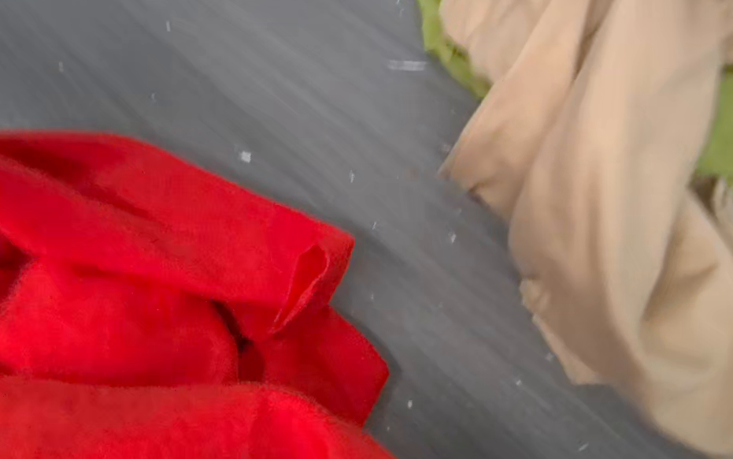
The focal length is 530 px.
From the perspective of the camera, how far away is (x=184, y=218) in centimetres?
21.7

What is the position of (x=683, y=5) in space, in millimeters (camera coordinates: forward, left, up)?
(175, -94, 64)

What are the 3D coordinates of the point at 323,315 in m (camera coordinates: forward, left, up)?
(0.232, 0.021, -0.035)

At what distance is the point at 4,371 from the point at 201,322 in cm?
6.9

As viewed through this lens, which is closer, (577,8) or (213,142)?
(577,8)

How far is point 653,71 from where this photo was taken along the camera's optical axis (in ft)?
0.568

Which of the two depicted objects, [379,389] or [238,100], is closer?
[379,389]

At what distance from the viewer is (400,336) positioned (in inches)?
9.81

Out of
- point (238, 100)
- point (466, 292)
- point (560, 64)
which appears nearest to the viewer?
point (560, 64)

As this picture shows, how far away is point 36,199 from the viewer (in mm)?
185

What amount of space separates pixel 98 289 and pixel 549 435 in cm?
19.1

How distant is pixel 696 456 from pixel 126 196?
0.256 metres

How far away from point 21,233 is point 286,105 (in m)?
0.163

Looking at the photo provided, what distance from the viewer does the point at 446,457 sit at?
0.228 meters

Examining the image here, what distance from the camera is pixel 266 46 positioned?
0.325 metres

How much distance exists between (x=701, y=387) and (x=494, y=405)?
0.244ft

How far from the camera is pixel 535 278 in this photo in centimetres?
22.4

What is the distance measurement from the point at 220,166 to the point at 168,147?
0.110 ft

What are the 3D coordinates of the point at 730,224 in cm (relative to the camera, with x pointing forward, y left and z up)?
(22.8, -13.9, 0.2)

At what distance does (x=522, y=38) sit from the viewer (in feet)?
0.756

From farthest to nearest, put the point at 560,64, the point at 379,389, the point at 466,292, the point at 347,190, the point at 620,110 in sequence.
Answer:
1. the point at 347,190
2. the point at 466,292
3. the point at 379,389
4. the point at 560,64
5. the point at 620,110

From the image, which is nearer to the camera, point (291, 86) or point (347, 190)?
point (347, 190)

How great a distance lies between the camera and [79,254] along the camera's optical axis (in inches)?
7.31
